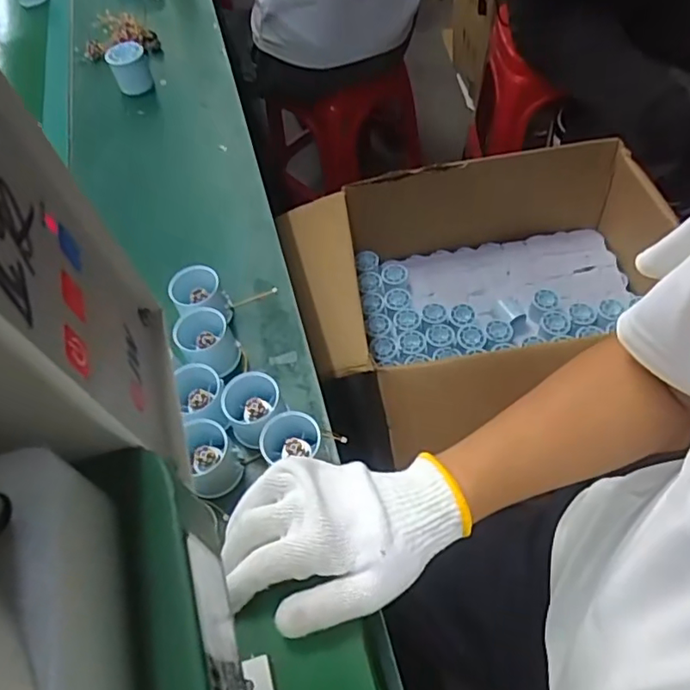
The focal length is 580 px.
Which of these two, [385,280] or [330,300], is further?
[385,280]

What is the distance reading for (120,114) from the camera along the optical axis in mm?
884

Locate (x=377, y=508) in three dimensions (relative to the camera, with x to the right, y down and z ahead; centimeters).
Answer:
(2.2, 11.2, 39.5)

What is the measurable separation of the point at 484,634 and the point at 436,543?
0.900 feet

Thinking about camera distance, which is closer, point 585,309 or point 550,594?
point 550,594

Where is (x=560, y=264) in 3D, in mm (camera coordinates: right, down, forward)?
(490, -183, 1309)

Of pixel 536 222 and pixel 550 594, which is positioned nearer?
pixel 550 594

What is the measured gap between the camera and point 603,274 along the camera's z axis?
4.160 ft

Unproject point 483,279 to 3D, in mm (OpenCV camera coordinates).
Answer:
(318, -151, 1325)

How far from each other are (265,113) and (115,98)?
0.775 meters

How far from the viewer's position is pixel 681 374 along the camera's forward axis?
39.1 cm

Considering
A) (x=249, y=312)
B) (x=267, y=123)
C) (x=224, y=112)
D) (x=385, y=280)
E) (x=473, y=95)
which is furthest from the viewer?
(x=473, y=95)

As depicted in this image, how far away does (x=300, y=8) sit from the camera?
3.819 feet

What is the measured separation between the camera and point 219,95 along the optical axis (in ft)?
2.925

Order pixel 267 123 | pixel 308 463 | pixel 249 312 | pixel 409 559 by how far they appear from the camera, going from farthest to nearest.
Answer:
pixel 267 123 → pixel 249 312 → pixel 308 463 → pixel 409 559

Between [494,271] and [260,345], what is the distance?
86.5 cm

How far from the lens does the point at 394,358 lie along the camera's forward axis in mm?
1163

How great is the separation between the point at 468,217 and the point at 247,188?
77.9cm

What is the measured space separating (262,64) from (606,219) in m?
0.878

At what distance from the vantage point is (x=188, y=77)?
36.68 inches

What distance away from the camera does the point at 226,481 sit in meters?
0.514

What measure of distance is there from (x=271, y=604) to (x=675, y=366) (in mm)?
316

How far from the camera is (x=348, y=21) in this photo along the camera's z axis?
1.218 metres
